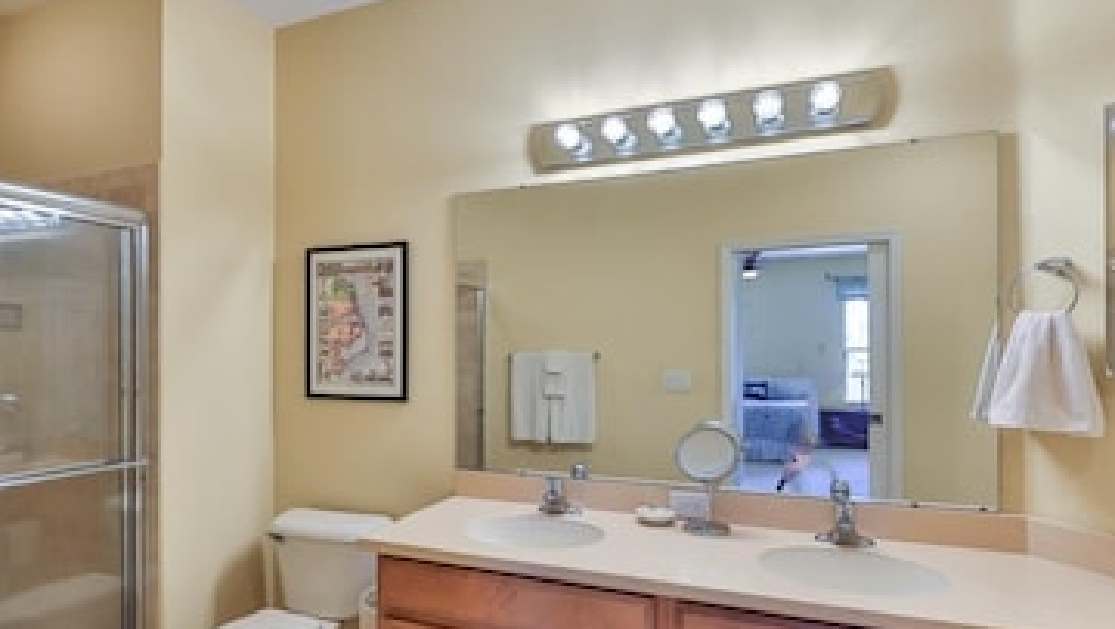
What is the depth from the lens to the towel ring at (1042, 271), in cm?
158.8
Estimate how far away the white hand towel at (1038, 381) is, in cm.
149.7
